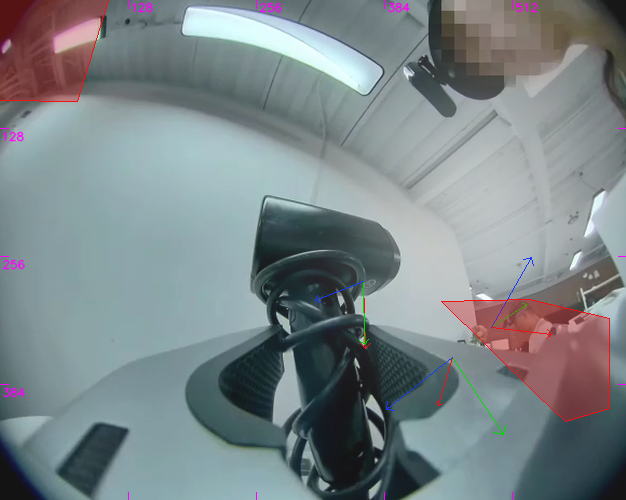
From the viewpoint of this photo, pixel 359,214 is 96.8 cm away.
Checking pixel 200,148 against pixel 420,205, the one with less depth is pixel 200,148.
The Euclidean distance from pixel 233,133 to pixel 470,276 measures 440.8 cm.
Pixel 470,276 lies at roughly 257.5 cm from the camera.
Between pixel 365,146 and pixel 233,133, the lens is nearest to pixel 233,133.
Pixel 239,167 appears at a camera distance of 74.8 cm.
